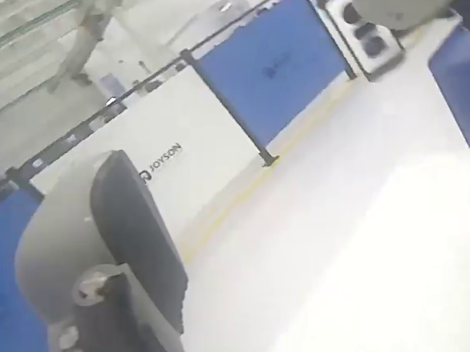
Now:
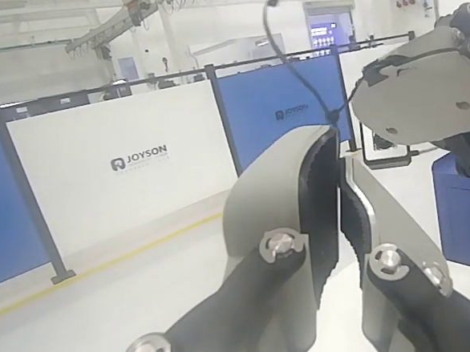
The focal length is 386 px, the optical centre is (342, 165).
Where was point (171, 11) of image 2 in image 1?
[125, 12]
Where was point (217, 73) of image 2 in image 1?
[195, 55]
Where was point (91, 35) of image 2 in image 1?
[64, 68]
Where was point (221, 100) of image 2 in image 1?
[210, 79]
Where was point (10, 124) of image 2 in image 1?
[34, 180]
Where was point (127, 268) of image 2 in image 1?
[194, 262]
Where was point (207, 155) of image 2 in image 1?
[219, 136]
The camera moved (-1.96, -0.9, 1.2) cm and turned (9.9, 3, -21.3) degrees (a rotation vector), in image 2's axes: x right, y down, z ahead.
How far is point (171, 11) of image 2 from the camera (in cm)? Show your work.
In image 1: (125, 12)
Lens distortion: too large to triangulate
Depth: about 523.7 cm
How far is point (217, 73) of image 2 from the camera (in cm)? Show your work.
In image 1: (195, 55)
Lens distortion: small
With the camera's turn undone = (195, 55) rotated by (-9.9, -3, 21.3) degrees = (216, 74)
Parallax in x = 216 - 217 = -1 px, too small to triangulate
Depth: about 325.4 cm
